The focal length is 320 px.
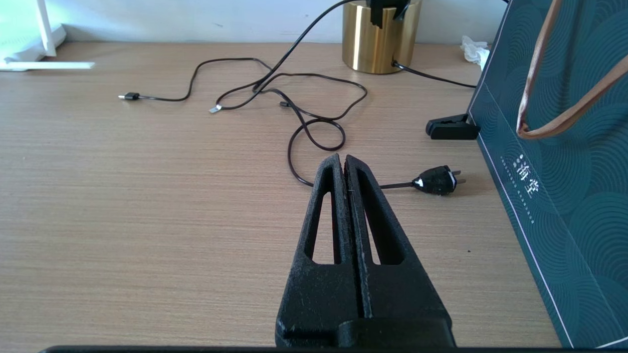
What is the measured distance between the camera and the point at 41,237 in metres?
0.32

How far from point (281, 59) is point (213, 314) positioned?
0.39 meters

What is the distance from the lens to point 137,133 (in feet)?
1.42

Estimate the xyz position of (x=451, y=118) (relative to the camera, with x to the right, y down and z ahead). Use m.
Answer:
(0.173, -0.072, 0.402)

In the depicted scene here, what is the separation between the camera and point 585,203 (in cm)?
23.0

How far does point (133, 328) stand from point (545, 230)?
1.156 feet

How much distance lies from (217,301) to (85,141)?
1.014 ft

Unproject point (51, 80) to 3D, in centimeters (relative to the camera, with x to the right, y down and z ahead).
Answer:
(-43.4, -15.9, 53.1)

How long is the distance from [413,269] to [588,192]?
0.744 feet

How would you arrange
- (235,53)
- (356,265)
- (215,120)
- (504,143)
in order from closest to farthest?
(356,265), (504,143), (215,120), (235,53)

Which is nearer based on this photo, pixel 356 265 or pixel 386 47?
pixel 356 265

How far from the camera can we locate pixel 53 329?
0.849ft

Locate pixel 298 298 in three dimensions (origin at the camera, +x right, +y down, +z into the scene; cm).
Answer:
(-0.3, 2.7, 7.1)

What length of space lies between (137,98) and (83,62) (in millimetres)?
175

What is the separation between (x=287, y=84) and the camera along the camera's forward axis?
500mm

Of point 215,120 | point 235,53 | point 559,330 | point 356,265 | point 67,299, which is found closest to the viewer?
point 356,265

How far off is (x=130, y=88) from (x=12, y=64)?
220mm

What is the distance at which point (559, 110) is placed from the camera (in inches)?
10.07

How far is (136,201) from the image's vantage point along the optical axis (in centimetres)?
35.1

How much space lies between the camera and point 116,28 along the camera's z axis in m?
0.60

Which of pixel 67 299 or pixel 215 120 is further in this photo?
pixel 215 120

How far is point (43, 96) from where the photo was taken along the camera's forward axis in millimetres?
501
